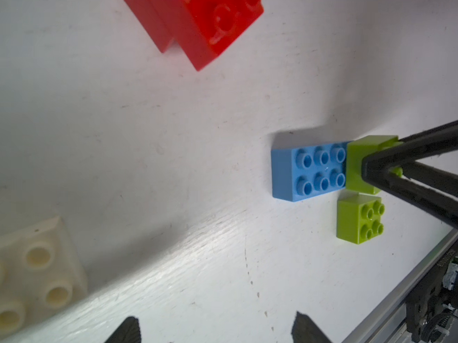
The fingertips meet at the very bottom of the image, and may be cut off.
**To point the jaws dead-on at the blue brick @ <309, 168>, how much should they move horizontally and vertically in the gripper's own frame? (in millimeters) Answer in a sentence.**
Slide 58 mm to the right and 35 mm up.

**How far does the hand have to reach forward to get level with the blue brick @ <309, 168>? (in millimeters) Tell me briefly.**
Close to 79 mm.

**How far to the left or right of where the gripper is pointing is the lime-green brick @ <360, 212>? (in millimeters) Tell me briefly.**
Just about 113 mm to the right.

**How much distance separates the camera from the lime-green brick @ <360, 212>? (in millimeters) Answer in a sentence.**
I'd say 187 mm.

